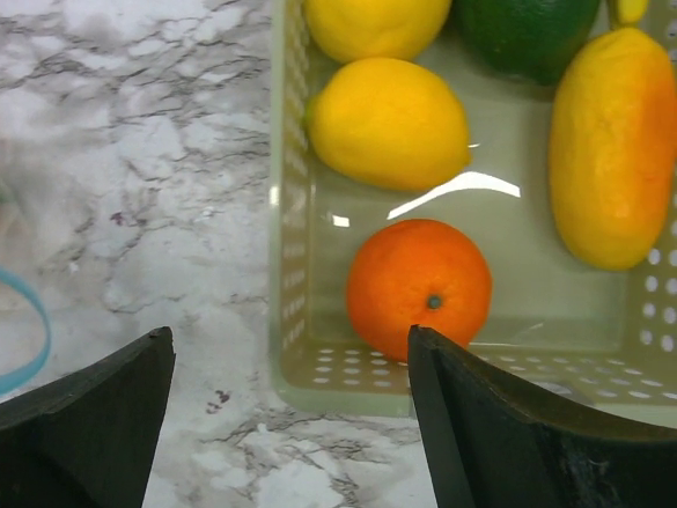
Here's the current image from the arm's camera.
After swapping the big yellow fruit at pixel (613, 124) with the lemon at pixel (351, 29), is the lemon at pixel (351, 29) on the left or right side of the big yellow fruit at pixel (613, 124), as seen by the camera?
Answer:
right
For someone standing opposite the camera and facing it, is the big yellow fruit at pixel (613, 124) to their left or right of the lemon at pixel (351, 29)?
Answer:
left
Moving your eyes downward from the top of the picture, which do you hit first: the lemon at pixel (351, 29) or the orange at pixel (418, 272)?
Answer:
the lemon
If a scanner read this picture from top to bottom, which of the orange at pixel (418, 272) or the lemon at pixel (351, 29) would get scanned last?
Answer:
the orange
